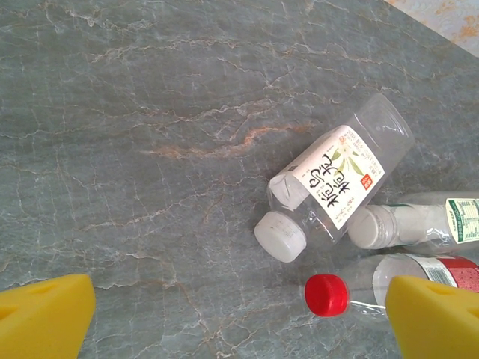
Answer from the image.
[request] What's the camera depth reading for the white-labelled bottle at [363, 149]?
[reply] 261 mm
[request] Tell me whether the red cap is above or below the gripper axis in the wrist view, and how far.
[reply] down: 101 mm
[request] Along the gripper's pointing direction, how far is the fingertip plane from the white label at [341, 171]?
[reply] 157 mm
[request] Verify: TCP axis passes within 50 mm of the white-labelled bottle at [363, 149].
[reply] no
[request] What is the remaining forward travel for the fingers to reach the green-and-white label at [461, 209]?
[reply] 176 mm
[request] Need to know: does aligning with the white label at [341, 171] require a leftward move of the jaws?
[reply] no
